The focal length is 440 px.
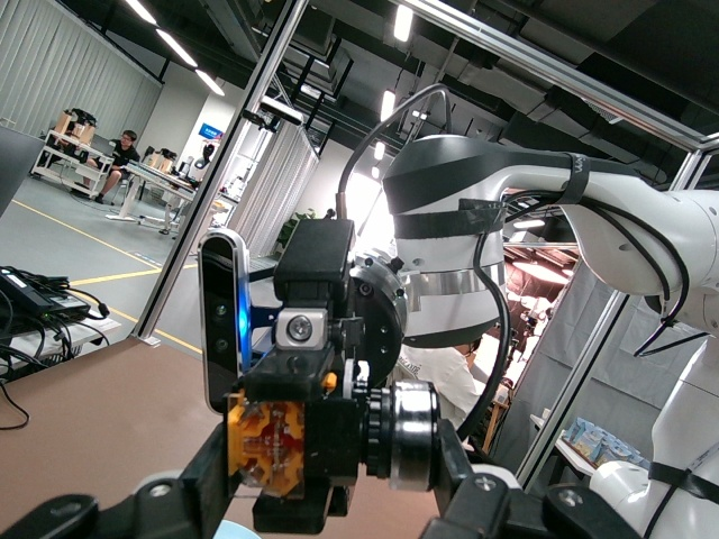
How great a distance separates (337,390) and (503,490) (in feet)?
0.190

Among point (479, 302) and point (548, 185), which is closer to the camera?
point (479, 302)

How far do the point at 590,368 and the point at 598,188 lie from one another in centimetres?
109.4

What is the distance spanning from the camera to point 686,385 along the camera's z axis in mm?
558

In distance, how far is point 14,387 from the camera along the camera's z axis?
79.5 centimetres

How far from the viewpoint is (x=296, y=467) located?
0.134 metres

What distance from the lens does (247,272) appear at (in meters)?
0.197

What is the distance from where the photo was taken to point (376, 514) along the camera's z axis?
946 mm

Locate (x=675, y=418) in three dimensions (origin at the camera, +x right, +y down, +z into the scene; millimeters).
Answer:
(410, 189, 565)

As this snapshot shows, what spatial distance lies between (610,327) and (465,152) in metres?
1.190

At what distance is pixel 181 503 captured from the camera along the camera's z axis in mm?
107

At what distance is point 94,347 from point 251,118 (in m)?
0.706

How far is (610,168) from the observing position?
400 millimetres

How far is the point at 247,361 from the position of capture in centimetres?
20.0

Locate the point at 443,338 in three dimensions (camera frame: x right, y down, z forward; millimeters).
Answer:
(66, 52, 356)

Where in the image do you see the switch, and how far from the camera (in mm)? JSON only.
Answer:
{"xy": [266, 446], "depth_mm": 134}

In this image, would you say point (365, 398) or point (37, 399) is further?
point (37, 399)

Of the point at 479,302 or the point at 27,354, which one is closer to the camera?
the point at 479,302
